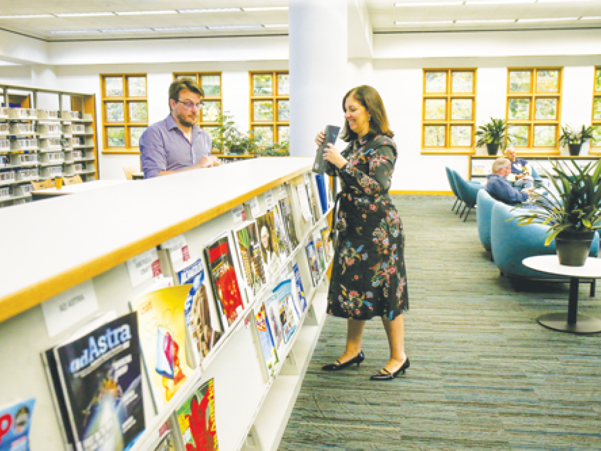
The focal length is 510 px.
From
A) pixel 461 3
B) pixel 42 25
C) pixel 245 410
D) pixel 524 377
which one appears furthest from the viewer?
pixel 42 25

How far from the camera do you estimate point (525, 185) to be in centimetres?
671

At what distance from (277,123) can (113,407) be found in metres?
10.8

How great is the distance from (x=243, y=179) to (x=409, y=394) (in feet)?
4.70

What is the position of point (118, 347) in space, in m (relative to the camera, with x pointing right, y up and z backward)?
(-0.35, -0.23, -0.98)

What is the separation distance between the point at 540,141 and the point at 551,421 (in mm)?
9703

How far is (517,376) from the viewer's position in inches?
111

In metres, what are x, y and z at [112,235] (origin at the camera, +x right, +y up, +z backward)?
(-0.37, -0.02, -1.02)

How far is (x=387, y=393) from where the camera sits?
2.65 m

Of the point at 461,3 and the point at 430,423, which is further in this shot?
the point at 461,3

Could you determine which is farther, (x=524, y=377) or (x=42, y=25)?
(x=42, y=25)

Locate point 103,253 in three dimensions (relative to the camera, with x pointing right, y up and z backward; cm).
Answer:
(-34, -5, -89)

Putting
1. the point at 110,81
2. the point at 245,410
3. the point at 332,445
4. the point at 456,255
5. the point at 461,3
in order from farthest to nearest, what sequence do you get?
the point at 110,81
the point at 461,3
the point at 456,255
the point at 332,445
the point at 245,410

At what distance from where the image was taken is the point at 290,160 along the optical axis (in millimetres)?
3554

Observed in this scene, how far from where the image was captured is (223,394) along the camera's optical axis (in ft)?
5.49

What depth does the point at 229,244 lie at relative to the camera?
1707 mm

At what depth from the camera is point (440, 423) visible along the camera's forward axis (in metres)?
2.36

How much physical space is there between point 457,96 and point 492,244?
7.04 m

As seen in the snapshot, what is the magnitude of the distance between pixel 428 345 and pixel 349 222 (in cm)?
117

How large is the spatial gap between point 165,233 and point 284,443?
145cm

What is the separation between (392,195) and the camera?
437 inches

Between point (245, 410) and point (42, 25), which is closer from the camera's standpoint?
point (245, 410)

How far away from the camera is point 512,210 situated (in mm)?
4240
